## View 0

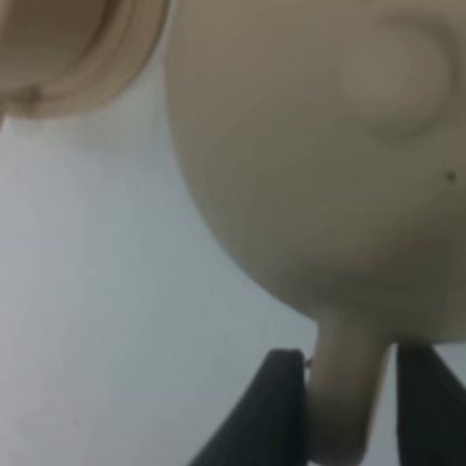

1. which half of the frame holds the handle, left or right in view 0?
Right
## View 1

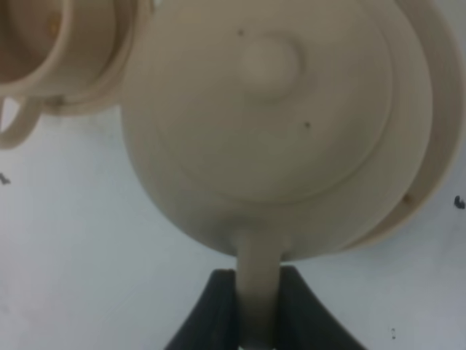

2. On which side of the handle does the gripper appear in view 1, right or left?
Right
